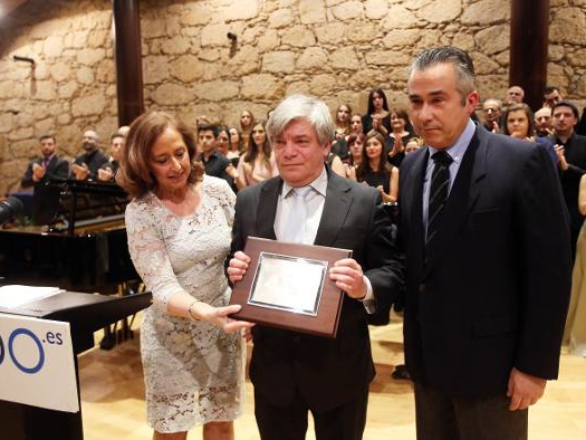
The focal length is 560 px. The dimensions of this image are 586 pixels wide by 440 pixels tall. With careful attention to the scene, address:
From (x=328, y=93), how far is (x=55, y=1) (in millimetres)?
5529

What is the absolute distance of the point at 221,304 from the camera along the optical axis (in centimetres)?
204

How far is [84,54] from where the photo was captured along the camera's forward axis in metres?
9.89

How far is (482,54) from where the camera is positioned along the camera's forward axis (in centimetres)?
694

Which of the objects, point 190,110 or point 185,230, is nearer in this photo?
point 185,230

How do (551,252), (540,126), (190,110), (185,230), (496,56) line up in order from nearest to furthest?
(551,252) < (185,230) < (540,126) < (496,56) < (190,110)

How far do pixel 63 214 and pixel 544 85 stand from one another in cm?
489

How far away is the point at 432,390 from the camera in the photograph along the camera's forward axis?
164 cm

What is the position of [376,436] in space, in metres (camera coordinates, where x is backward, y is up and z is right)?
(-2.89, -1.12, 0.43)

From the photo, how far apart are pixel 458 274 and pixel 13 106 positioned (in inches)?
437

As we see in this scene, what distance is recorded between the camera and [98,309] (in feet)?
5.24

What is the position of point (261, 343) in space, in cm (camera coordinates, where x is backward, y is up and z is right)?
(-169, -37, -9)

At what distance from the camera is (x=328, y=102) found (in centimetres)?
801

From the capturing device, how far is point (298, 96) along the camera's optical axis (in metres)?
1.63

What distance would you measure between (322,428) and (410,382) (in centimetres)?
206

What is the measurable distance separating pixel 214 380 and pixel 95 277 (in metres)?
1.98

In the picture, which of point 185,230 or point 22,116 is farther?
point 22,116

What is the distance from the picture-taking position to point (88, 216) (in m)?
4.64

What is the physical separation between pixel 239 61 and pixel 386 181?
15.6 ft

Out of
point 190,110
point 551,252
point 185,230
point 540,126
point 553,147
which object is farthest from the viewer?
point 190,110

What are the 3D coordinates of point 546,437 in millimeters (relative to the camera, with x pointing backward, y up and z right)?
(-2810, -1101, 1285)

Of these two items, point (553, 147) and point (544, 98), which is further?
point (544, 98)

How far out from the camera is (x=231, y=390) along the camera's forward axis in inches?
81.0
